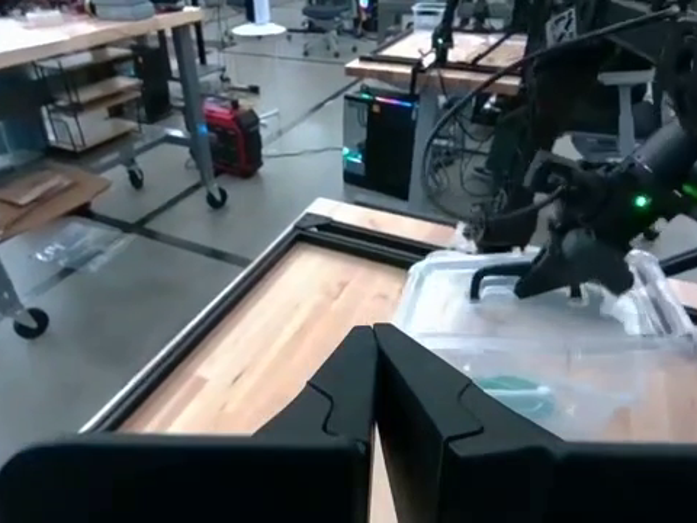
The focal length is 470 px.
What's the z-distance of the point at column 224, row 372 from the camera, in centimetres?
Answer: Its depth is about 66.0 centimetres.
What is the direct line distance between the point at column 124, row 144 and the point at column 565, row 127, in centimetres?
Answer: Close to 225.5 centimetres.
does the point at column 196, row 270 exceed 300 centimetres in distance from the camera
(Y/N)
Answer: N
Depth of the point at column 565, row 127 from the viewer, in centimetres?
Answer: Approximately 62.4 centimetres.
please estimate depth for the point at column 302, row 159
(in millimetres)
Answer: That's 3174 millimetres.
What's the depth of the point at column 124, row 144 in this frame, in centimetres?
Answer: I'd estimate 232.5 centimetres.
